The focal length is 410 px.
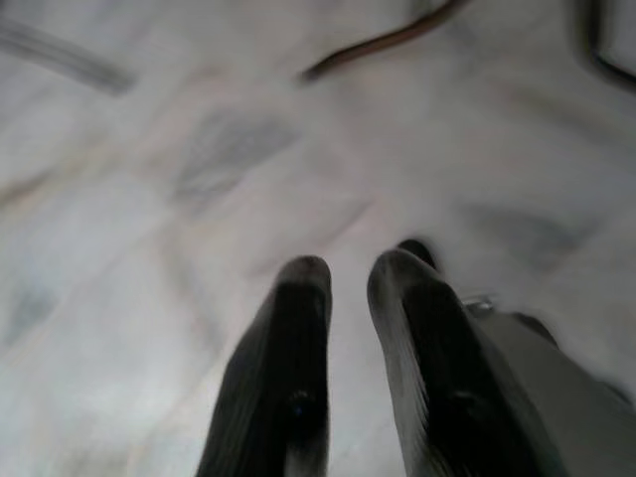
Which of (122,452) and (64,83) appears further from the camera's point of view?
(64,83)

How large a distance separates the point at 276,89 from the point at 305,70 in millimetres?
65

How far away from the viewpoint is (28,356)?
0.75 m

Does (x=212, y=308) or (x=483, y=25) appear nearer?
(x=212, y=308)

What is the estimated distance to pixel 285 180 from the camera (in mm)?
721

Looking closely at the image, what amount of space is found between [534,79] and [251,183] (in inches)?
22.32

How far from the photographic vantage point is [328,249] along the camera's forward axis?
675 mm

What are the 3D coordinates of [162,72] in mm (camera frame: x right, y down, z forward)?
(-312, -322, 783)

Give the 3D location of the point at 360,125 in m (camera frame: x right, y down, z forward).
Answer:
(0.070, -0.201, 0.729)

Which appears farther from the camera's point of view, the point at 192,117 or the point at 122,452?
the point at 192,117

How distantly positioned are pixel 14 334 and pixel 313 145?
0.67 meters

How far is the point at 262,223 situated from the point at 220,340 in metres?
0.21

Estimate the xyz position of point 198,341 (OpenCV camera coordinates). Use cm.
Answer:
(-20.9, 17.8, 67.9)

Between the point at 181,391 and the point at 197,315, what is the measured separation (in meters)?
0.13

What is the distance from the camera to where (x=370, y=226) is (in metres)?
0.68

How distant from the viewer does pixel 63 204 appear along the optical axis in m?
0.78

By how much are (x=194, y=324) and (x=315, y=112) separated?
17.04 inches

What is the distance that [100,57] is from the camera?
2.649 ft

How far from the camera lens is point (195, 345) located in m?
0.68

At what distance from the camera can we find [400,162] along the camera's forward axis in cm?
71.8

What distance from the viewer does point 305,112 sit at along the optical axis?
738mm
